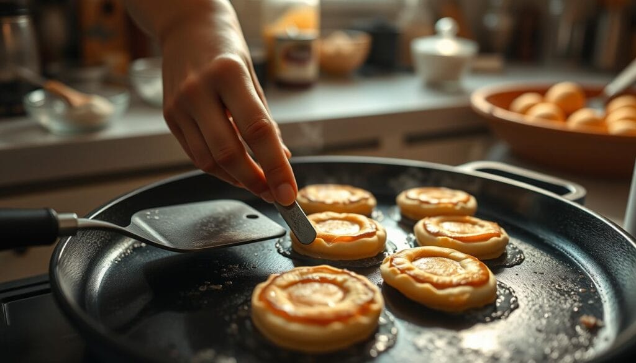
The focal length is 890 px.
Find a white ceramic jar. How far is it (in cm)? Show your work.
Pixel: (443, 55)
Edges: (431, 85), (455, 22)
Apparent span = √((455 − 431)² + (85 − 22)²) = 67 px
True span ≈ 10.2 cm
Distance = focal length × true span / apparent span = 890 × 10.2 / 67 = 135.5 cm
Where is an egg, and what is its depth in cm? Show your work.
Pixel: (566, 97)
Edges: (546, 92), (584, 100)
Apparent span = √((584 − 546)² + (100 − 92)²) = 39 px
True span ≈ 5.1 cm
Distance = focal length × true span / apparent span = 890 × 5.1 / 39 = 116.4 cm
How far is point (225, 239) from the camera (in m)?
0.80
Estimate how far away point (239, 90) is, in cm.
77.0
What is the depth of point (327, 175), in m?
0.95
